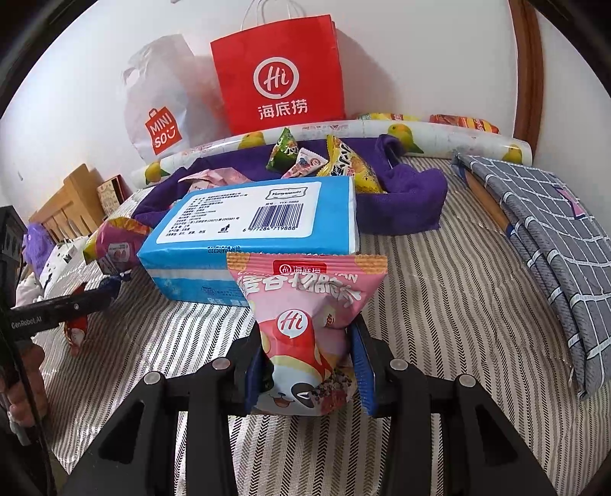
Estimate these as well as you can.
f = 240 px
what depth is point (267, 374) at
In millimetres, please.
around 86 millimetres
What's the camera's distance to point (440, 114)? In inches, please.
around 16.0 inches
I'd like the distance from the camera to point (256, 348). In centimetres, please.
around 8.6 centimetres
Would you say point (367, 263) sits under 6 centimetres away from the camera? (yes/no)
no
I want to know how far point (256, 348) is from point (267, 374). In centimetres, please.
around 1.2 centimetres
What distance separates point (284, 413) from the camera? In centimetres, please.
around 8.6 centimetres
